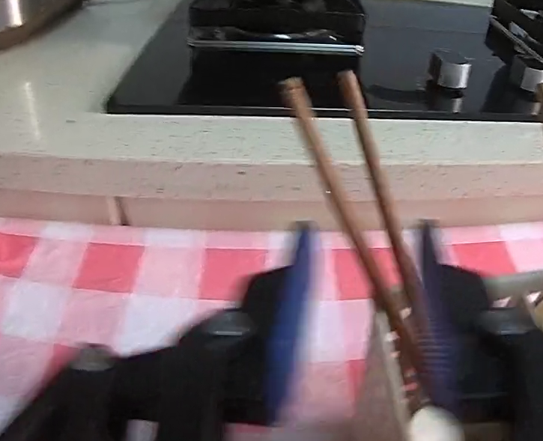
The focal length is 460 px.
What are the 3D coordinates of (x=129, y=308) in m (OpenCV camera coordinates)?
(-0.117, 0.075, 0.366)

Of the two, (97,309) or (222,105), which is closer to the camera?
(97,309)

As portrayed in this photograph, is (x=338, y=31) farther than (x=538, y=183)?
Yes

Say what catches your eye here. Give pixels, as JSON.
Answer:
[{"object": "chopstick", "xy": [379, 189]}]

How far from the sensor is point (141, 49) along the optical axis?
0.539 metres

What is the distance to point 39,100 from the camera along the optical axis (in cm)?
43.4

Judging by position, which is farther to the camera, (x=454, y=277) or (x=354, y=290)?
(x=354, y=290)

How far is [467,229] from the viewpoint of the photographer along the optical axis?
42.8 cm

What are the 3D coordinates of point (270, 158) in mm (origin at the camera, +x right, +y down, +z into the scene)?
(-1, -49, 362)

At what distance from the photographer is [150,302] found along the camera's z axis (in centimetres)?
37.2

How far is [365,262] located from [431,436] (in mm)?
70

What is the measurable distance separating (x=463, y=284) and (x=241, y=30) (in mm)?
488

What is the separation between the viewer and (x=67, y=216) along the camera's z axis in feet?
1.403

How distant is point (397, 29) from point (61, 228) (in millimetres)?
516

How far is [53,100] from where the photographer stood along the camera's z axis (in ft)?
1.427

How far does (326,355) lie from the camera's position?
33.5 cm

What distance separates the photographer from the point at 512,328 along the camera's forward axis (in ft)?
0.269

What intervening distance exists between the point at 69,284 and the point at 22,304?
0.161 feet
